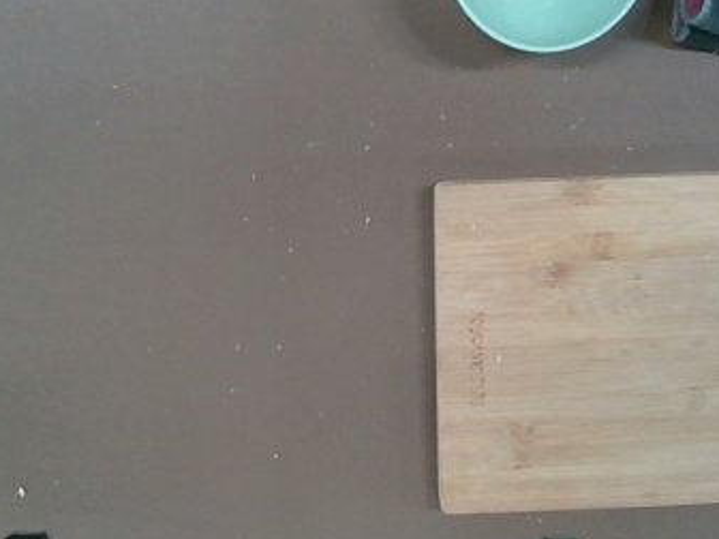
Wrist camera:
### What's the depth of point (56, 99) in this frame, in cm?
53.9 cm

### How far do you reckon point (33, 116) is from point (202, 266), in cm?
14.8 cm

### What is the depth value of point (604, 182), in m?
0.541 m

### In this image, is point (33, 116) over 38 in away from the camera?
no

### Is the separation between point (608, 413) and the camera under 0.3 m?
no

